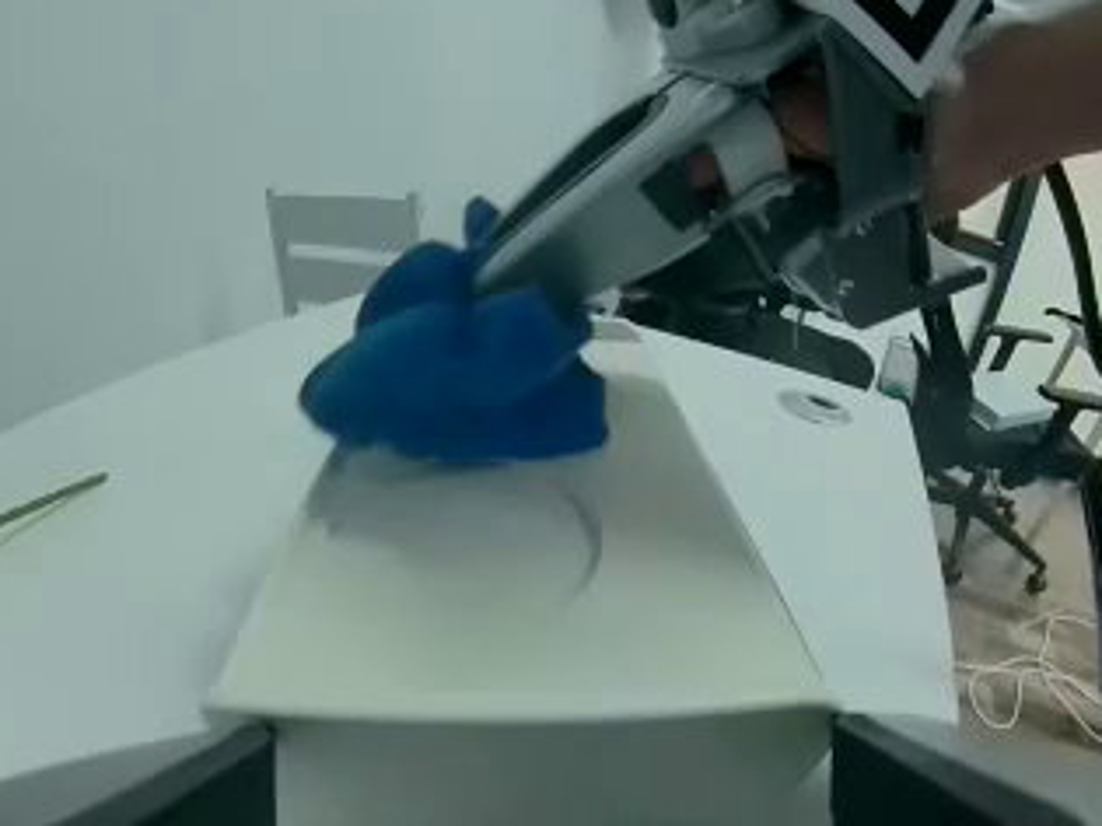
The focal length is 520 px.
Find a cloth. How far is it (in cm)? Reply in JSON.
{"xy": [449, 376], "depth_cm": 15.7}
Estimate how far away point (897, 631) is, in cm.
22.5
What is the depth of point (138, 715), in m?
0.156
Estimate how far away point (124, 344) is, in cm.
90.5
